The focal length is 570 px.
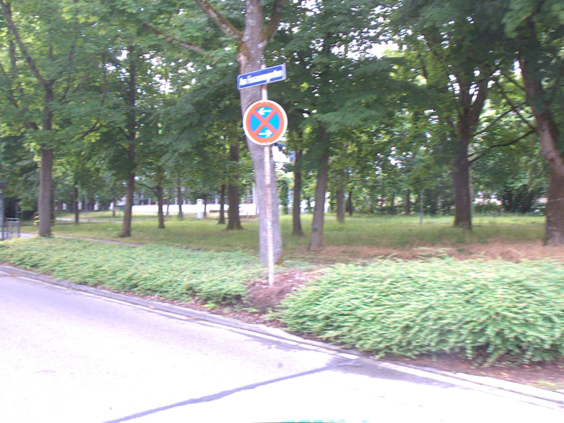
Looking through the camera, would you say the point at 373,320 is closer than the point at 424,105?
Yes

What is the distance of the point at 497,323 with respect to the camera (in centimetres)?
539

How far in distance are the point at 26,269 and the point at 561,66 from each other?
13.2 metres

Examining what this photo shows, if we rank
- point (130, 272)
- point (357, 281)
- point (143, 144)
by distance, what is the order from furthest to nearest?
point (143, 144) → point (130, 272) → point (357, 281)

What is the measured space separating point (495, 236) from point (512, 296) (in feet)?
41.6

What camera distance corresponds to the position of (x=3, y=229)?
24.8 m

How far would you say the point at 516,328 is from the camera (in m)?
5.32

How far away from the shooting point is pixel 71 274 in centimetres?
1232

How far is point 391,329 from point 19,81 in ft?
46.0

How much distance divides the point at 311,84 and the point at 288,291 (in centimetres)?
774

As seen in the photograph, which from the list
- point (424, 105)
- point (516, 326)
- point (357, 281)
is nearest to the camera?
point (516, 326)

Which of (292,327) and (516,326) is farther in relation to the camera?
(292,327)

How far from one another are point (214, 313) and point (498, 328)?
432 cm

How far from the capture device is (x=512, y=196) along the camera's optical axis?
4423cm

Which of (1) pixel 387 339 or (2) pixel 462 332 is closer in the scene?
(2) pixel 462 332

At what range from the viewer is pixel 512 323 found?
531cm

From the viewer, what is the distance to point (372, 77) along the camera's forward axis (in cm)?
1370

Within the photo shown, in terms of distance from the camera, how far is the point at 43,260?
48.4 feet

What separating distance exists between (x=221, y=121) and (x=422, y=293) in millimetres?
10918

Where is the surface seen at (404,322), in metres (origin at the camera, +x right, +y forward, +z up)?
(1.29, 5.95, -1.11)

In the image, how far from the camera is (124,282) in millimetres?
10454

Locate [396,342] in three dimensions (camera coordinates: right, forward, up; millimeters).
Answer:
(1189, 5897, -1297)

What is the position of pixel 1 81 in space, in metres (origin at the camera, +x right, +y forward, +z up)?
(-7.88, 16.16, 3.47)
